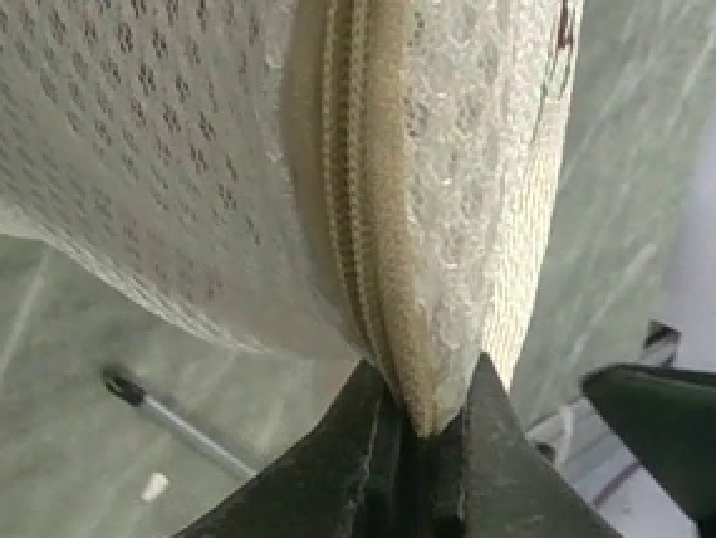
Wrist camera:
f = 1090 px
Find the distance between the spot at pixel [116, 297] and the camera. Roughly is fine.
Somewhere near 31 cm.

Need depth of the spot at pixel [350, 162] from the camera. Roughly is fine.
About 11 cm.

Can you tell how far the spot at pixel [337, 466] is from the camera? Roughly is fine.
10 cm, roughly.

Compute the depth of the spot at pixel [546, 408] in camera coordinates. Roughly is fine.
The depth is 60 cm.

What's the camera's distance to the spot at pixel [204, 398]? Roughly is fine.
36 cm from the camera.

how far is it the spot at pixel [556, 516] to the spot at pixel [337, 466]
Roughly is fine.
About 2 cm, straight-line.

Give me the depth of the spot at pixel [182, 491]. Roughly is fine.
Looks like 37 cm.

